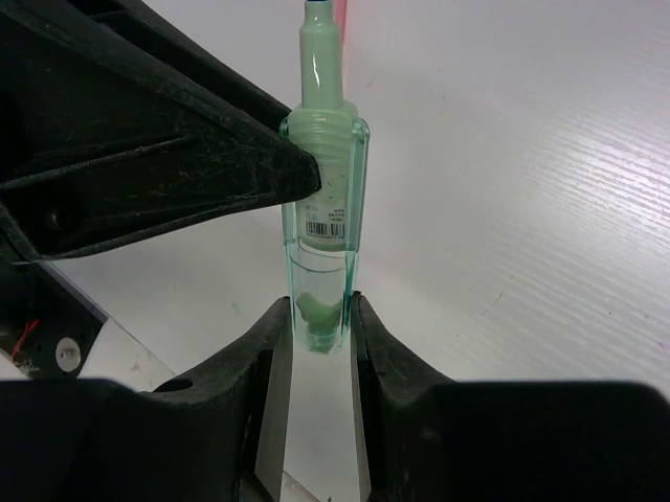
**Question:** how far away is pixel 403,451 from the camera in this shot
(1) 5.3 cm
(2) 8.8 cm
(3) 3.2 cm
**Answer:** 1

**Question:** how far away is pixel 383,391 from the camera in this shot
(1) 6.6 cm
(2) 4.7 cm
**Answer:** 1

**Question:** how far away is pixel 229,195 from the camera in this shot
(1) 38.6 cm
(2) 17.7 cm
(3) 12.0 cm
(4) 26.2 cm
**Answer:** 3

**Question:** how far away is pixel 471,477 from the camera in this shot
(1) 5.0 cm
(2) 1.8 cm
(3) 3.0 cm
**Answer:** 3

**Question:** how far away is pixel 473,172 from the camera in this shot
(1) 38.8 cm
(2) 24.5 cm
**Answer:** 2

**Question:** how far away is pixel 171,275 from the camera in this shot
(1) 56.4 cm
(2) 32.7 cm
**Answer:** 2

